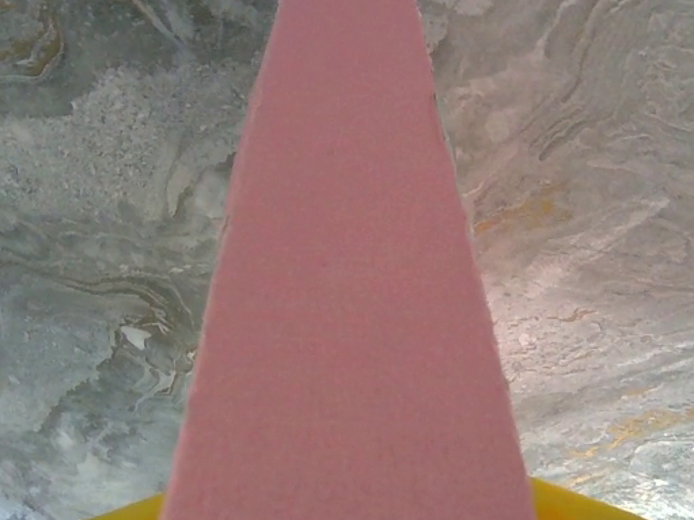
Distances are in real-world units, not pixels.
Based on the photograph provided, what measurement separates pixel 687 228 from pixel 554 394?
95 millimetres

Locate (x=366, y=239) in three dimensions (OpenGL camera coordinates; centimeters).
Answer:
(0.3, 0.3, -7.4)

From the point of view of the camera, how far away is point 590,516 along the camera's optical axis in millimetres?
66

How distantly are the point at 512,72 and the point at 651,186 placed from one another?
0.055 metres

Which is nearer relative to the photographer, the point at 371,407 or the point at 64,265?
the point at 371,407

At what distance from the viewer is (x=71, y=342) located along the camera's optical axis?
342 mm

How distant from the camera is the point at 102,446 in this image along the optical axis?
17.35 inches

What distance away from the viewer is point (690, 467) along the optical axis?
0.748 ft

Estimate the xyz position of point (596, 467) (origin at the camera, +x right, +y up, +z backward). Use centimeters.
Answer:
(12.0, -10.0, -24.8)

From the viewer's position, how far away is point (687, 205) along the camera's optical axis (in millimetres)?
158

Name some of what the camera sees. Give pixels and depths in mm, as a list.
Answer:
- paper box [348, 304]: 67 mm

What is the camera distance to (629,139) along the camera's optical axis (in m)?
0.152

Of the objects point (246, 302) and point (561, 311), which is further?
point (561, 311)

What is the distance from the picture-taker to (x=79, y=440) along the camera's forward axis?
450mm

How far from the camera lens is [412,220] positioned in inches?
3.03

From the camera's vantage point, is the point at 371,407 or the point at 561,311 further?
the point at 561,311

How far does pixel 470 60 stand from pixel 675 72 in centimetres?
5.3

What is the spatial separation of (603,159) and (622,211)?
19 mm
